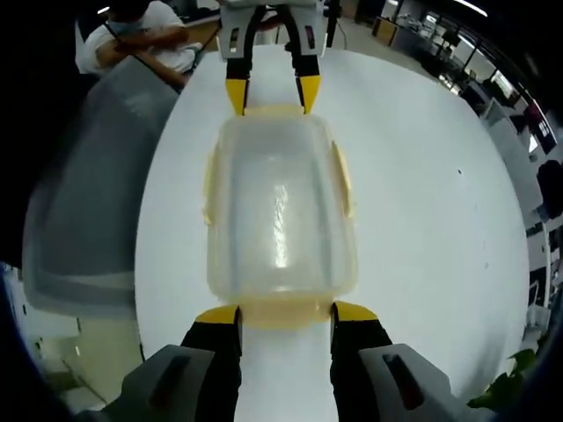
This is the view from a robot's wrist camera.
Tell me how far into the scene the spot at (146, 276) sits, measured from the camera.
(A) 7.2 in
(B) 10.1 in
(A) 7.2 in
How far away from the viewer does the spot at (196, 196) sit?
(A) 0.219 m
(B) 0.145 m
(A) 0.219 m
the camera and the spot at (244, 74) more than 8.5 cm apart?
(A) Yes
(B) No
(A) Yes
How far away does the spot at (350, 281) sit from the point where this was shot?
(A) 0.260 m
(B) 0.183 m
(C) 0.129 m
(B) 0.183 m
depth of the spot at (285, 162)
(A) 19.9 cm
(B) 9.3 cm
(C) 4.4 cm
(A) 19.9 cm
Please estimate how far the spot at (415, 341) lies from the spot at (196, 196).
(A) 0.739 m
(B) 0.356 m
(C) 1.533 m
(B) 0.356 m
